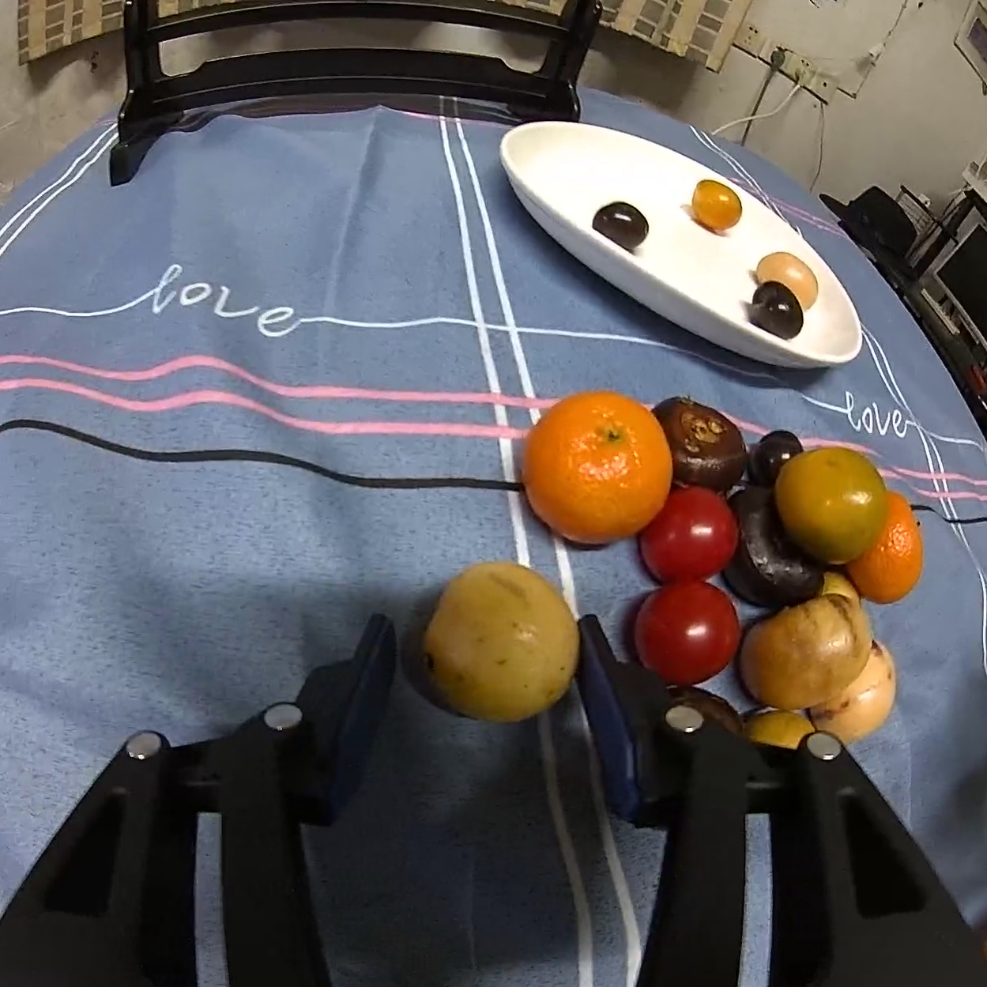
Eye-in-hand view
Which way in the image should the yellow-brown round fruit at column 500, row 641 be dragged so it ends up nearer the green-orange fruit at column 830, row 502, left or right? right
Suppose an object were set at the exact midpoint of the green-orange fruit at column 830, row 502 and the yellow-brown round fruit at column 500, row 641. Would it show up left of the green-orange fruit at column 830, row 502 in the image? yes
